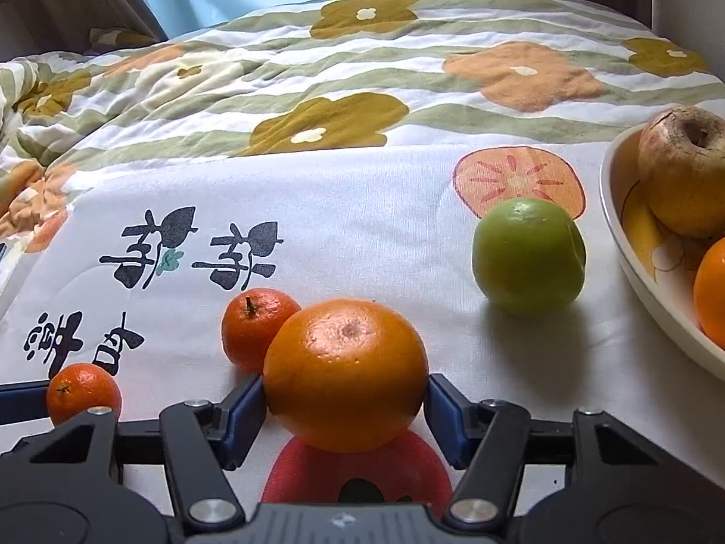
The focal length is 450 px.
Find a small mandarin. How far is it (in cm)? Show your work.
Position in the image: (254, 334)
Edges: (230, 361), (275, 289)
Size in pixels = √((275 - 230)² + (361 - 289)²) = 85 px
Physical size ≈ 3.8 cm
Distance = focal length × physical size / size in pixels = 450 × 3.8 / 85 = 20.1 cm
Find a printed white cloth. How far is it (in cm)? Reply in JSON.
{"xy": [365, 220], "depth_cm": 25.3}
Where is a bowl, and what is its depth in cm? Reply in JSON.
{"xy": [627, 245], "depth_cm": 16.7}
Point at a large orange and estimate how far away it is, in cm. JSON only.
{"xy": [344, 373], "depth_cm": 12.1}
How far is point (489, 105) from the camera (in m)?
0.632
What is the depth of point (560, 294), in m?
0.170
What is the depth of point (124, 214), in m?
0.302
